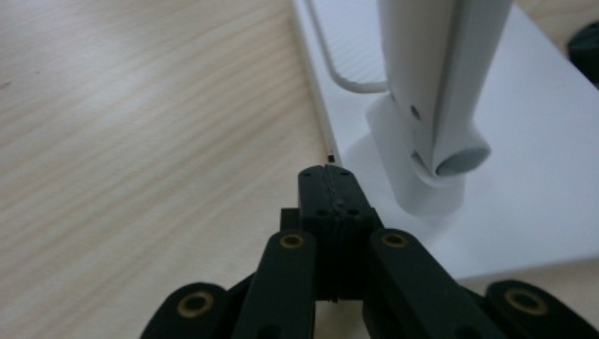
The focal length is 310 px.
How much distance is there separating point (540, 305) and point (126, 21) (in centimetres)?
21.6

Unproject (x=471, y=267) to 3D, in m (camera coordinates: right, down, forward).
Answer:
(0.049, 0.028, 0.088)

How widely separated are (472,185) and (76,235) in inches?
5.47

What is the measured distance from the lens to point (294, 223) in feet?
0.272

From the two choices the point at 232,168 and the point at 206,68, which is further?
the point at 206,68

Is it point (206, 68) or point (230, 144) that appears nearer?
point (230, 144)

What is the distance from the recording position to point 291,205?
11.3 cm

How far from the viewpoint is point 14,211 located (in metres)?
0.114

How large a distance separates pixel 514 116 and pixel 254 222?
0.115 metres

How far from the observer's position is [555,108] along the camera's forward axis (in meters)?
0.131

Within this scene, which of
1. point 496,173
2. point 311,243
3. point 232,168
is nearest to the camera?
point 311,243

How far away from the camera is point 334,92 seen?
0.421ft

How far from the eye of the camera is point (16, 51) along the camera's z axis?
0.160 m

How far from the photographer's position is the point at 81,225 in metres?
0.111

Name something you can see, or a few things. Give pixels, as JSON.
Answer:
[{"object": "stem", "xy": [437, 92]}]

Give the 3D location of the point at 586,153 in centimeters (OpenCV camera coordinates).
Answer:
(10.6, -0.6, 11.2)

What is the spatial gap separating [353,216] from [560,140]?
0.327 feet

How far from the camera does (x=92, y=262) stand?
105 mm
